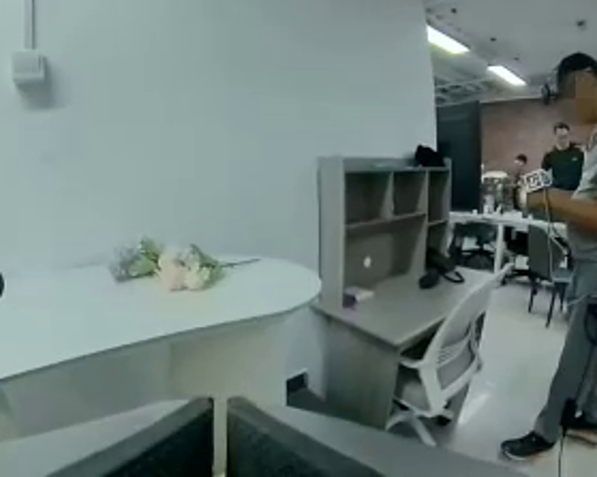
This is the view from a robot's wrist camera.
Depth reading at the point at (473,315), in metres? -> 1.463
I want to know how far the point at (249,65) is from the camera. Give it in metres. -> 1.099
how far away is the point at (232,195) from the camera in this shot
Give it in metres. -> 1.118
